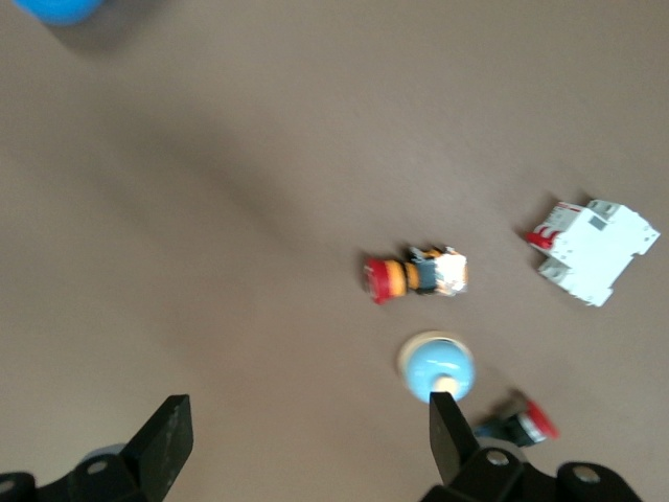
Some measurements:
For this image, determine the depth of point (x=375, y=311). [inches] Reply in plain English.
Depth: 14.4 in.
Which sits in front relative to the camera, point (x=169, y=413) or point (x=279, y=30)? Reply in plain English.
Closer: point (x=169, y=413)
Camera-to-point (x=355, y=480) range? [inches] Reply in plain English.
16.3 in, roughly.
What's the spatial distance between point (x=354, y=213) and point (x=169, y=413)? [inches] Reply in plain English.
I'd say 9.4 in.
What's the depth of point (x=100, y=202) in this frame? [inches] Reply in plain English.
Its depth is about 13.2 in.
